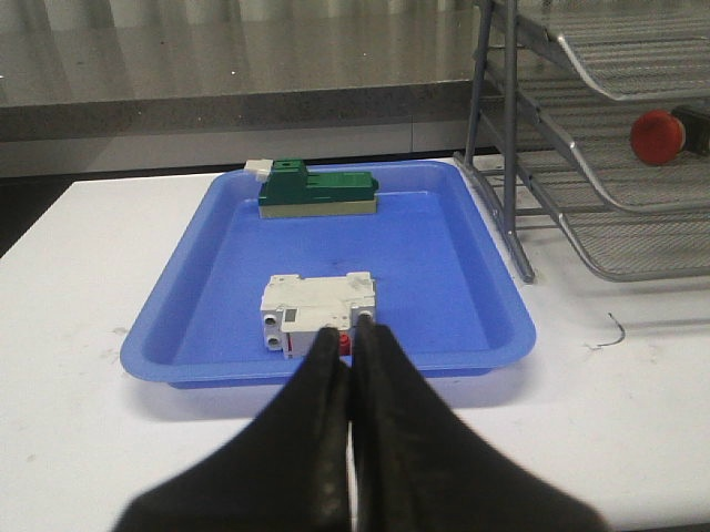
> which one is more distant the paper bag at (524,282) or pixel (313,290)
This image doesn't seem to have a paper bag in it.
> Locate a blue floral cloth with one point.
I can't find the blue floral cloth in this picture.
